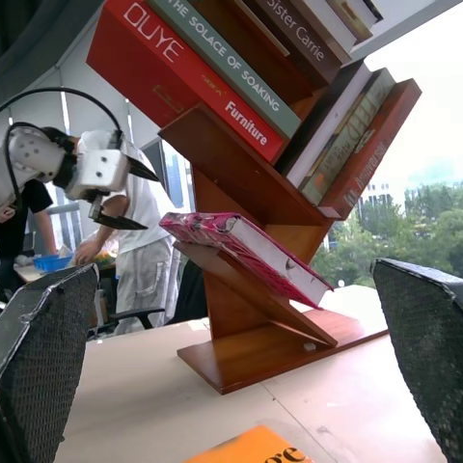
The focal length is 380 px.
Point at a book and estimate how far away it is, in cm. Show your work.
Position in the image: (354, 177)
Edge pixels: (360, 141), (383, 156)
Span in pixels = √((383 - 360)² + (156 - 141)²) = 27 px
Physical span ≈ 3.2 cm
Depth = focal length × physical span / span in pixels = 380 × 3.2 / 27 = 45.0 cm
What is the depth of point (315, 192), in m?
0.452
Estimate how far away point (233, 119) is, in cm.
41.6
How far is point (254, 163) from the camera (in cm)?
43.8
